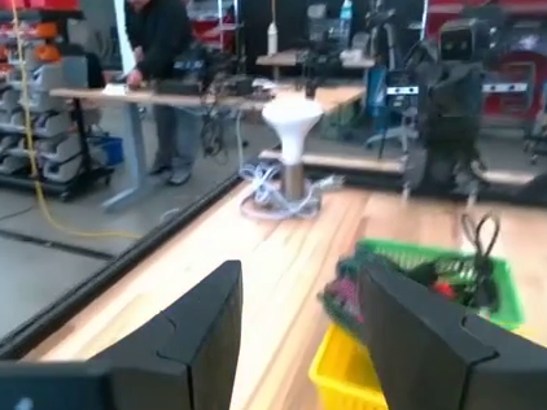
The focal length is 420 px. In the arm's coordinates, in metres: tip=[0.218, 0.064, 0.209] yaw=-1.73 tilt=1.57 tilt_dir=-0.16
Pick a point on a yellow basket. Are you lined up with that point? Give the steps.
Yellow basket: pixel (360, 397)
Going straight down, the gripper lands: below the picture
Error right in the picture ≈ 0.055 m
Error up in the picture ≈ 0.124 m
Picture right, in the arm's axes = (cos(yaw), sin(yaw)) = (cos(-1.73), sin(-1.73)) = (-0.159, -0.987)
Picture up, in the arm's axes = (-sin(yaw), cos(yaw)) = (0.987, -0.159)
Move = error right × picture right + error up × picture up = 0.055 × (-0.159, -0.987) + 0.124 × (0.987, -0.159) = (0.114, -0.074) m
Target = tip + move = (0.218, 0.064) + (0.114, -0.074) = (0.332, -0.010) m
Length of the move = √(0.114² + (-0.074)²) = 0.136 m
Lined up (within 0.02 m)? 0.136 ≥ 0.02, so no
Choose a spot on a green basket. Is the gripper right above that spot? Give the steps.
Green basket: pixel (410, 254)
Going straight down, the gripper lands: below the picture
Error right in the picture ≈ 0.151 m
Error up in the picture ≈ 0.326 m
Picture right, in the arm's axes = (cos(yaw), sin(yaw)) = (cos(-1.73), sin(-1.73)) = (-0.159, -0.987)
Picture up, in the arm's axes = (-sin(yaw), cos(yaw)) = (0.987, -0.159)
Move = error right × picture right + error up × picture up = 0.151 × (-0.159, -0.987) + 0.326 × (0.987, -0.159) = (0.298, -0.201) m
Target = tip + move = (0.218, 0.064) + (0.298, -0.201) = (0.516, -0.137) m
Length of the move = √(0.298² + (-0.201)²) = 0.359 m
Lined up (within 0.02 m)? 0.359 ≥ 0.02, so no
